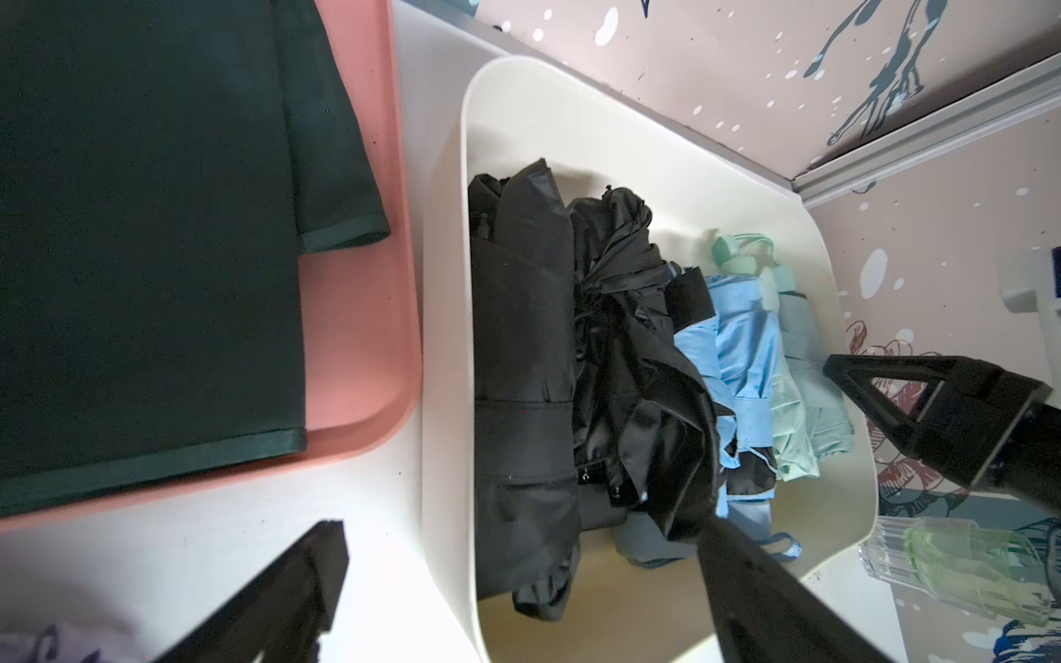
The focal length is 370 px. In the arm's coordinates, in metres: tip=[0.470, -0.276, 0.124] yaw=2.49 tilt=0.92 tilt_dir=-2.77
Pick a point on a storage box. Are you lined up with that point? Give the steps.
Storage box: at (639, 615)
Going straight down, the gripper lands at: (462, 512)
Offset right in the image ≈ 0.103 m
Offset up in the image ≈ -0.055 m
Image right, in the arm's axes = (cos(yaw), sin(yaw)) = (cos(2.49), sin(2.49)) = (-0.795, 0.606)
Image up, in the arm's axes = (-sin(yaw), cos(yaw)) = (-0.606, -0.795)
Move = offset right * image right + offset up * image up = 0.103 * (-0.795, 0.606) + (-0.055) * (-0.606, -0.795) = (-0.049, 0.106) m
New position = tip + move = (0.470, -0.276) + (-0.049, 0.106) = (0.421, -0.170) m
Distance to move = sqrt((-0.049)^2 + 0.106^2) = 0.117 m
Lined up (within 0.02 m)? 0.117 >= 0.02, so no
